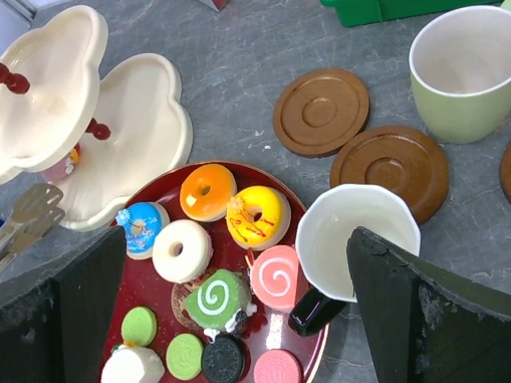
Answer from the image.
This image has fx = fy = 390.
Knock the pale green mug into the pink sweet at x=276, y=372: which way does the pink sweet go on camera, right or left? Left
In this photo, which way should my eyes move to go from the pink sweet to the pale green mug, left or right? Right
